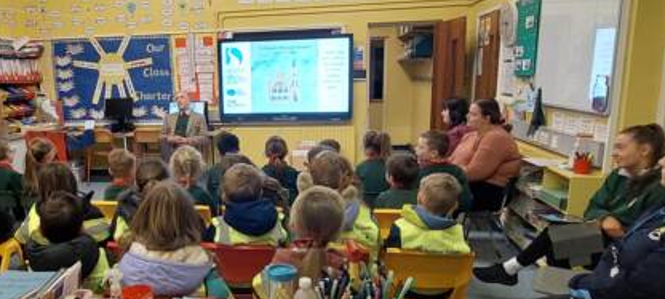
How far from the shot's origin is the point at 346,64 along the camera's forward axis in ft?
22.4

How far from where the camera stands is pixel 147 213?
5.98ft

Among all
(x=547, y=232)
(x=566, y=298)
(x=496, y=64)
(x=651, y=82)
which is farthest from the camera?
(x=496, y=64)

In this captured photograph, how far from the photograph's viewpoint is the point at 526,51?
5388 mm

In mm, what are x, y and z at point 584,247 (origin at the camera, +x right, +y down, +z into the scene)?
(1219, 499, 2988)

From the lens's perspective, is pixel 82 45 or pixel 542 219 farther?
pixel 82 45

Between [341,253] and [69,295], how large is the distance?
796 millimetres

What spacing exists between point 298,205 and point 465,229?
106 inches

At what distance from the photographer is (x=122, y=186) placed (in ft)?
10.5

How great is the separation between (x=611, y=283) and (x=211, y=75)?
20.4 feet

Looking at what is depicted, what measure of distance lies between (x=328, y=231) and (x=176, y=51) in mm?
6168

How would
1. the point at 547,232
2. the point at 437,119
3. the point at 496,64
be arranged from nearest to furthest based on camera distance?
the point at 547,232 < the point at 496,64 < the point at 437,119

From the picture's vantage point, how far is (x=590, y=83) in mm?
4183

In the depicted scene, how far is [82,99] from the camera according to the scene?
749 cm

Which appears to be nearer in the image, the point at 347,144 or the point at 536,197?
the point at 536,197

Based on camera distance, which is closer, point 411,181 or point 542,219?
point 411,181

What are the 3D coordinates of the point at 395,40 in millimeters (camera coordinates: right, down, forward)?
(1012, -1892, 10081)

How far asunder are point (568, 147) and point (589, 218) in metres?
1.34

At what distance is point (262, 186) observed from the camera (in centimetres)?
251

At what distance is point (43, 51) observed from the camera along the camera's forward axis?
731 centimetres

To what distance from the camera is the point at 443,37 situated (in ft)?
24.3

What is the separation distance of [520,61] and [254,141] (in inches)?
126

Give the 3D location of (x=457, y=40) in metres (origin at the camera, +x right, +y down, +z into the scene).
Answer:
(1.46, -1.32, 7.21)
